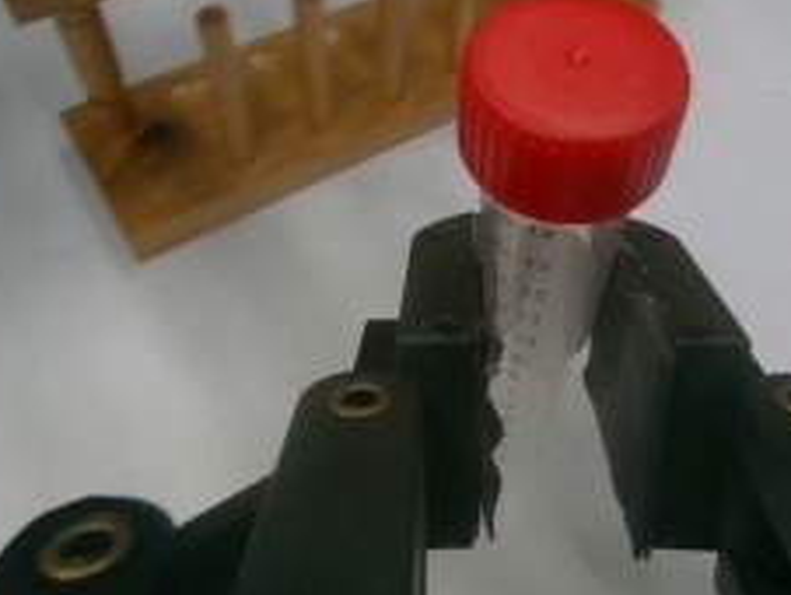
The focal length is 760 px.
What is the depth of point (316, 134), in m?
0.27
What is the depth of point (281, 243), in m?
0.26
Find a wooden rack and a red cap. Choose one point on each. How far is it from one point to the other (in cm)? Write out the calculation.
Wooden rack: at (225, 131), depth ≈ 25.0 cm
Red cap: at (575, 82), depth ≈ 5.6 cm
Difference in the image plane ≈ 9.0 cm
Depth difference = 25.0 - 5.6 = 19.4 cm
Straight-line distance = √(difference in the image plane² + depth difference²) = √(9.0² + 19.4²) = 21.4 cm
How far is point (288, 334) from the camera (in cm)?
24.0
